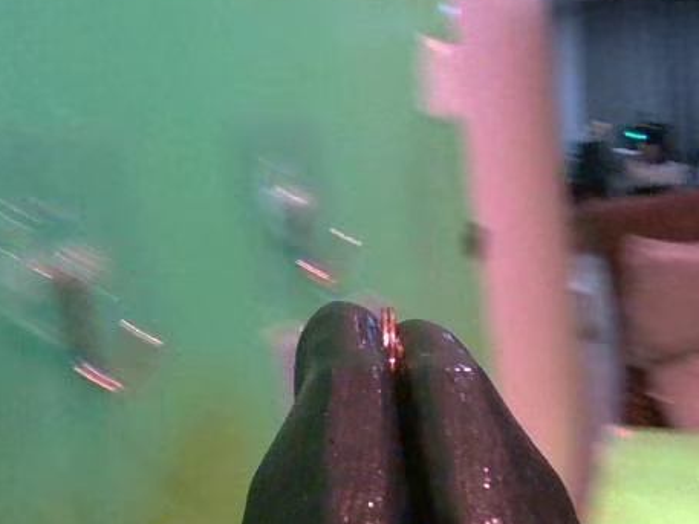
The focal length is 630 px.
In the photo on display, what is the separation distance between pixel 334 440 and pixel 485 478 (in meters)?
0.016

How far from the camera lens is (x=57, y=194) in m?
0.138

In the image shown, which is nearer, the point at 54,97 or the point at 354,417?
the point at 354,417

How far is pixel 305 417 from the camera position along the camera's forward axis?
0.220ft

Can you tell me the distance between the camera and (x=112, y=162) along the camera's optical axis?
6.01 inches

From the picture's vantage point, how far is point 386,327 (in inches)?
3.76

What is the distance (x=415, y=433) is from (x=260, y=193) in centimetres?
15.0

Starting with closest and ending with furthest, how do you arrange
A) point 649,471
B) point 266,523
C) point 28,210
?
point 266,523 < point 28,210 < point 649,471

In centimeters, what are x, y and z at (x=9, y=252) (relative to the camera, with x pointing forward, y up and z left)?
(12.8, 0.2, 7.0)

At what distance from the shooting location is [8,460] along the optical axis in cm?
12.4

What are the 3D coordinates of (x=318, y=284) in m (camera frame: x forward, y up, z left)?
(0.233, -0.008, 0.012)

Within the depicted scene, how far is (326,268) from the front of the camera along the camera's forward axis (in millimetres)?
240

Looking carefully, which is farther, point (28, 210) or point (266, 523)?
point (28, 210)

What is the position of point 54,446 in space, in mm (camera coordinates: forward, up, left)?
(134, -40, 64)

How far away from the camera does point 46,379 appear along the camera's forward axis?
133 millimetres

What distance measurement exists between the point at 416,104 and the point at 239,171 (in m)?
0.181

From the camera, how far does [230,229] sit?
0.192m

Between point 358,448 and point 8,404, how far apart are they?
0.095 metres

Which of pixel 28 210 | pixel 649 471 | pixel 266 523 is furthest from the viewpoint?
pixel 649 471

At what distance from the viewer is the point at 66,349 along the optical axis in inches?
5.41

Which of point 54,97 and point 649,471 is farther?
point 649,471

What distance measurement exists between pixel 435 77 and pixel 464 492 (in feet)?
1.168
